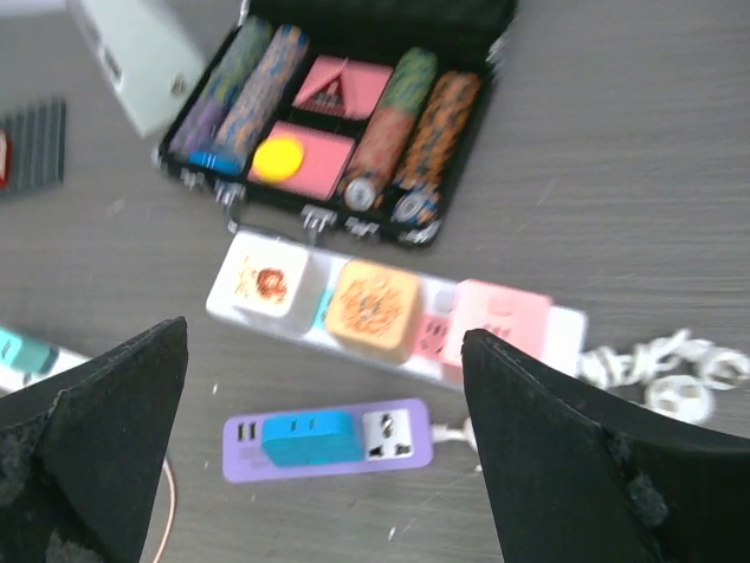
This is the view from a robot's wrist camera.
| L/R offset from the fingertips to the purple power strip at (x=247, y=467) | Left: 0.06 m |
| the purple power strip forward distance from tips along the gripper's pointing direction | 0.05 m |
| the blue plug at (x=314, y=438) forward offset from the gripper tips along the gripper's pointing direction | 0.05 m |
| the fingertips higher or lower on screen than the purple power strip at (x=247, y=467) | Higher |
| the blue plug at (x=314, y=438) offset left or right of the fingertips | Left: 0.01 m |
